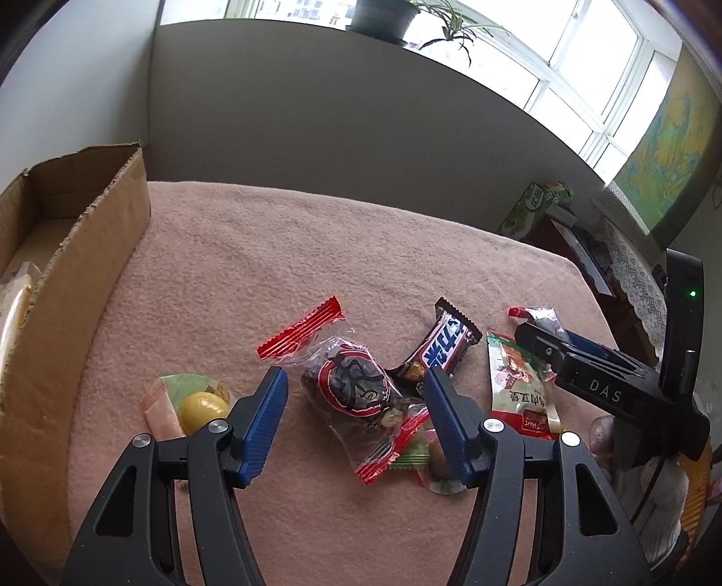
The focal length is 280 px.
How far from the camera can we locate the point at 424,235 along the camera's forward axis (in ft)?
0.837

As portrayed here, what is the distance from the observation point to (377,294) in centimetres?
19.0

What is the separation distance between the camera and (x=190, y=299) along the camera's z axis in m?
0.143

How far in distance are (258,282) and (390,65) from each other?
0.574m

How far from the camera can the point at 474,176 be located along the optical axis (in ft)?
2.253

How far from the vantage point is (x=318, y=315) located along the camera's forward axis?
0.147 meters

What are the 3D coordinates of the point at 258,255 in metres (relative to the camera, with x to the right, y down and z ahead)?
(-0.066, -0.030, 0.178)

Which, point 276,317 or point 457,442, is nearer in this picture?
point 457,442

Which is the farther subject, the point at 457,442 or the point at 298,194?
the point at 298,194

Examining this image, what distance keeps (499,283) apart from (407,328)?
132 millimetres

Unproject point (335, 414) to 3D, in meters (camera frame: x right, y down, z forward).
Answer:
(-0.009, 0.052, 0.117)

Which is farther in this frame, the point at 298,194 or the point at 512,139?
the point at 512,139

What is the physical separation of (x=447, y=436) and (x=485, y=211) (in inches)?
34.49

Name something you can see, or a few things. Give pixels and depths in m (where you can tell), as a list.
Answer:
- red-green-white pouch (519, 388): 0.157 m
- yellow round sweet (203, 406): 0.100 m
- open cardboard box (90, 253)
- brown chocolate bar (445, 345): 0.156 m

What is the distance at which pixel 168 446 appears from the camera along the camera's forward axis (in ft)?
0.210

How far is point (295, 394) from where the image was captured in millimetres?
133

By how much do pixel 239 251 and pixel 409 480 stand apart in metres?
0.174

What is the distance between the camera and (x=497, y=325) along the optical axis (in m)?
0.210
